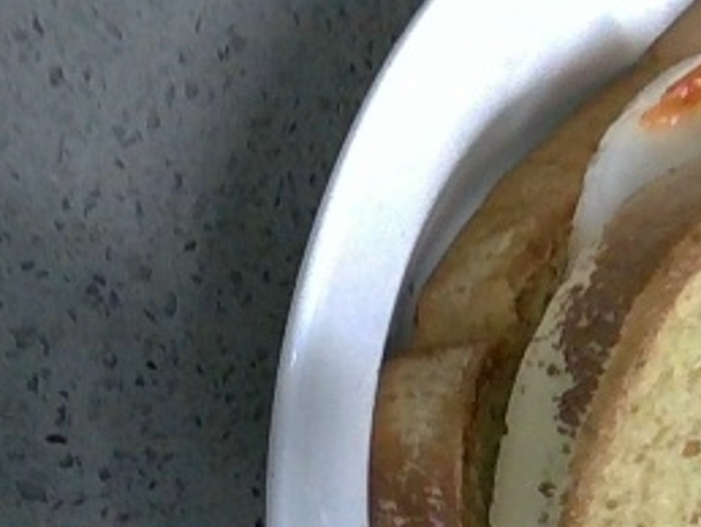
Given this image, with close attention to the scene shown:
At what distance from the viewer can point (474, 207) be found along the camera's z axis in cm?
19.1

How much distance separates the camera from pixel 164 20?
0.160 meters

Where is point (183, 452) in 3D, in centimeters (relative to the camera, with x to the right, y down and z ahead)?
(-2.5, 2.8, 16.1)

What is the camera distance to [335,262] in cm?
14.4

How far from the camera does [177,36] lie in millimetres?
162

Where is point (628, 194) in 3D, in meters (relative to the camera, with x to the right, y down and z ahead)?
(0.042, -0.010, 0.176)

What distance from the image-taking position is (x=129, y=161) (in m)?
0.155

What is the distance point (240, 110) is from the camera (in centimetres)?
16.9

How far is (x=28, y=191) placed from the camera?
14.4 centimetres

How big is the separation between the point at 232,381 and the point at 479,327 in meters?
0.040

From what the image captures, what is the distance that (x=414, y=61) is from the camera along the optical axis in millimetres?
155

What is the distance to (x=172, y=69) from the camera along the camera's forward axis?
161mm

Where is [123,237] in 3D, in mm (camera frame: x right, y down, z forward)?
(-33, -4, 154)

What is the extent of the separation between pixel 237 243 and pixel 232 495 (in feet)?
0.130
